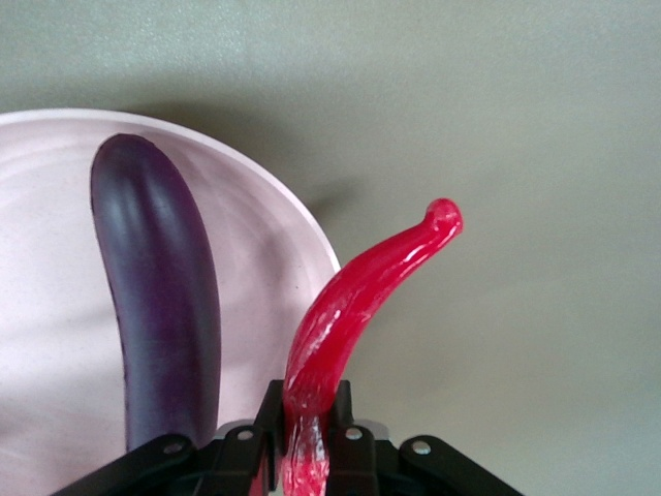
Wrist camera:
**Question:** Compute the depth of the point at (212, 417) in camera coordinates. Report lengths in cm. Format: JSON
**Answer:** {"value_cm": 16.5}

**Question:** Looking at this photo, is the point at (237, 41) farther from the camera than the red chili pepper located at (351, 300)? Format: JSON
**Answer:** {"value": true}

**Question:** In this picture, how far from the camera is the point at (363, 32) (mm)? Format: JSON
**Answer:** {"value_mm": 173}

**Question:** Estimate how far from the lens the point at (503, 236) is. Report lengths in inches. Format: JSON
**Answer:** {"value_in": 9.3}

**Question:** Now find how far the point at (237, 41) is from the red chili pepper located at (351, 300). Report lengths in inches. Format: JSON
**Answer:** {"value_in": 4.5}

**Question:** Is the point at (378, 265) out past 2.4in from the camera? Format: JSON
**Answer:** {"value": true}

